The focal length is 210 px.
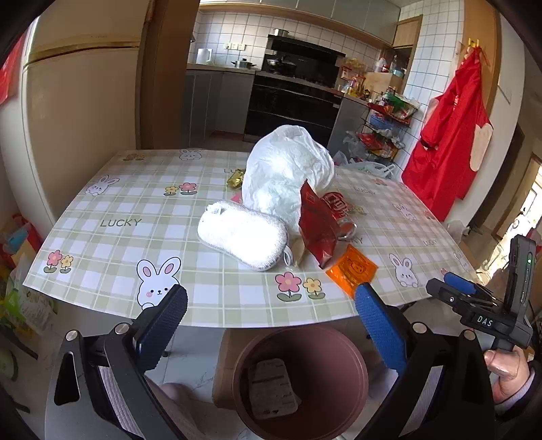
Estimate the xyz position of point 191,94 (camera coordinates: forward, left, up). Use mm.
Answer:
(1158, 539, 895)

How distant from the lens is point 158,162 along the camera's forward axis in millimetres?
535

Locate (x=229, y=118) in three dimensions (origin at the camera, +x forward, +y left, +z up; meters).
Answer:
(1.996, 0.424, 1.141)

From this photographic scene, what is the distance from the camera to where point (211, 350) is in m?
0.622

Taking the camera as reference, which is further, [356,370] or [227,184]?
[227,184]

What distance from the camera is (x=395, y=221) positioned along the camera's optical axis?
0.549 metres

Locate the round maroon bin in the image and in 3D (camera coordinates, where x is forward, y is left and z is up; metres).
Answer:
(352, 352), at (0.345, -0.170, -0.261)

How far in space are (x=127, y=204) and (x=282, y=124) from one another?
1997 mm

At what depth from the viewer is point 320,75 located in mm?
1963

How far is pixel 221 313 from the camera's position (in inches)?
10.20

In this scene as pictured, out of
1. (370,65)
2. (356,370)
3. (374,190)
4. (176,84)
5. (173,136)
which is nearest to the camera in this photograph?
(356,370)

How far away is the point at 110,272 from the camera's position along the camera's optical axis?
255 millimetres

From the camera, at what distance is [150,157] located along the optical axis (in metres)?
0.551

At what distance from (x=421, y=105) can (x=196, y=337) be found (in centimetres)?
209.1

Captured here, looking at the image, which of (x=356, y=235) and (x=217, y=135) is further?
(x=217, y=135)

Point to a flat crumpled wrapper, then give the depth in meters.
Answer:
(273, 389), 0.399 meters

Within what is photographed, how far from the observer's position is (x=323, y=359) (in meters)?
0.413

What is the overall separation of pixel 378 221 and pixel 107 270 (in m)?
0.631

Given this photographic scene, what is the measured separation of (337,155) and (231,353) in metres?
1.690
